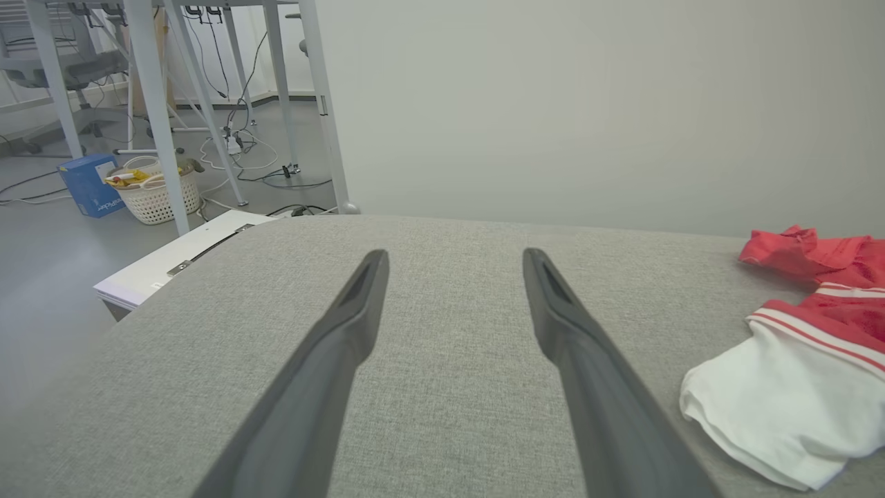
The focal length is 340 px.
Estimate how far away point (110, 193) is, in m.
1.201
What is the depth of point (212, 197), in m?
1.325
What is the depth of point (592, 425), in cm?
6.1
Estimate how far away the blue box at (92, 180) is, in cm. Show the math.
Physical span ≈ 21.9 cm
Edges: (85, 156), (102, 216)
Apparent span = sqrt((102 - 85)^2 + (216 - 156)^2) = 62 px
Depth = focal length * physical span / apparent span = 340 * 21.9 / 62 = 120.1 cm
